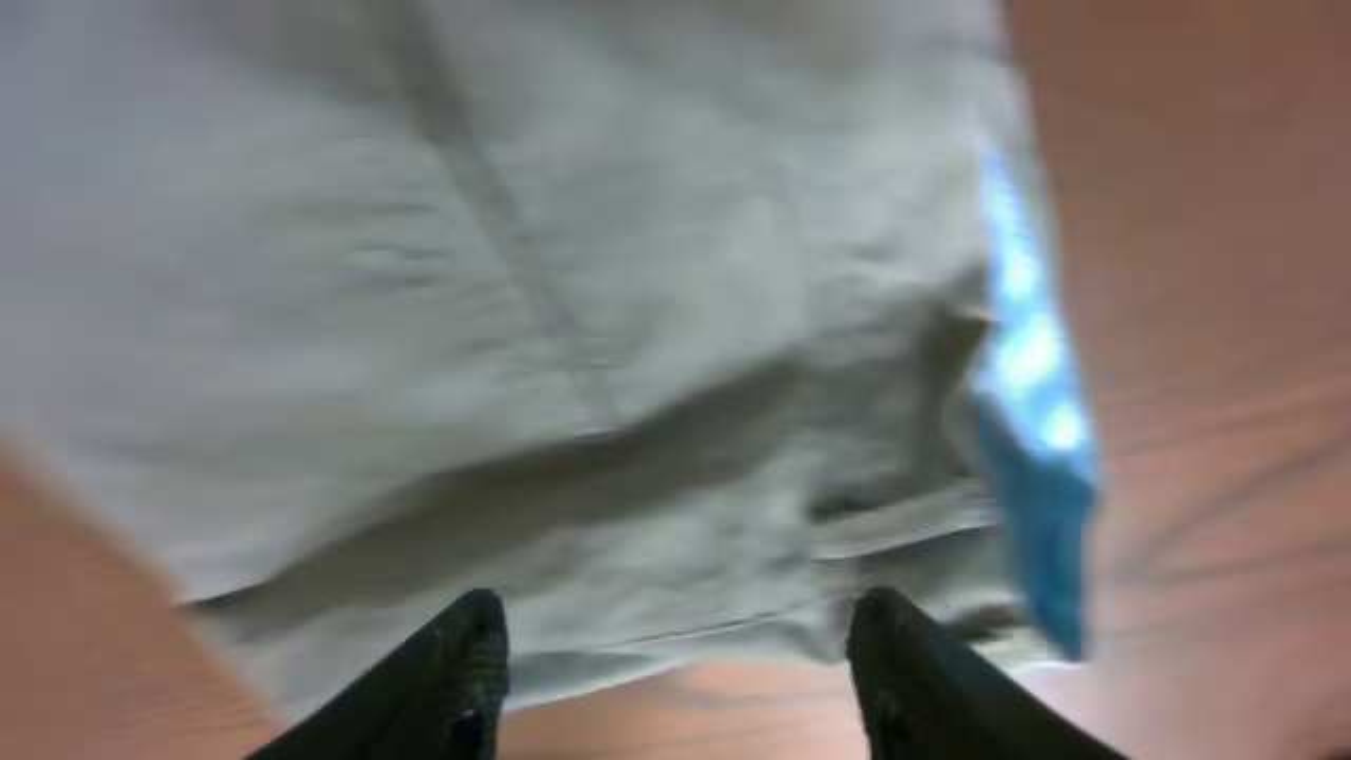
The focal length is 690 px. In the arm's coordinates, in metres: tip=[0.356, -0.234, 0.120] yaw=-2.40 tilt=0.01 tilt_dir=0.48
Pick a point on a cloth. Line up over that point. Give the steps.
Cloth: pixel (530, 277)
Where the gripper would land: (684, 318)
Gap right in the picture ≈ -0.044 m
Gap up in the picture ≈ 0.013 m
Picture right, in the arm's axes = (cos(yaw), sin(yaw)) = (cos(-2.40), sin(-2.40)) = (-0.737, -0.675)
Picture up, in the arm's axes = (-sin(yaw), cos(yaw)) = (0.675, -0.737)
Move = gap right × picture right + gap up × picture up = -0.044 × (-0.737, -0.675) + 0.013 × (0.675, -0.737) = (0.041, 0.020) m
Goal = tip + move = (0.356, -0.234) + (0.041, 0.020) = (0.397, -0.214) m
Length of the move = √(0.041² + 0.020²) = 0.046 m
Lined up before the move (within 0.02 m)? 0.046 ≥ 0.02, so no
